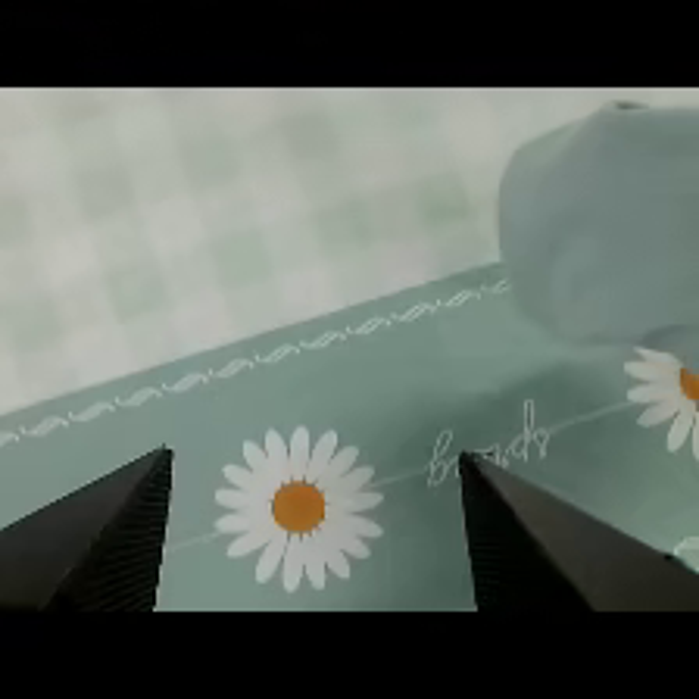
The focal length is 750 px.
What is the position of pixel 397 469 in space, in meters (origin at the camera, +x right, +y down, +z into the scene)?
(0.052, 0.077, 0.536)

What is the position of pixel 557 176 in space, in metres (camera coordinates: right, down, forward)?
(0.172, -0.137, 0.555)

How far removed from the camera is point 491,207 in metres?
0.55

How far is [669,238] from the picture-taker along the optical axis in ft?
1.82

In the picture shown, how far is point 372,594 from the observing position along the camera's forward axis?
1.744 ft

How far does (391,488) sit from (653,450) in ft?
0.63

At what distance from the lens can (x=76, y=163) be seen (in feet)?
1.78

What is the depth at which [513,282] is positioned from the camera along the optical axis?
549mm

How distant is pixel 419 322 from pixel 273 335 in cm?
10.6

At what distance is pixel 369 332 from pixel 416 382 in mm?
49

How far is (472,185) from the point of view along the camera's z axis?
55.2 cm

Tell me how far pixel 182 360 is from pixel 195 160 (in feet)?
0.48

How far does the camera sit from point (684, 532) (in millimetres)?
541

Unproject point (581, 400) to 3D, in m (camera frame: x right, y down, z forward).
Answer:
(0.186, 0.029, 0.544)

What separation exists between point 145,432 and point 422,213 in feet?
0.84

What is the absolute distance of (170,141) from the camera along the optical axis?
54.6 cm

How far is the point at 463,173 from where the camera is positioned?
55.2cm

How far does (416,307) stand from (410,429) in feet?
0.29
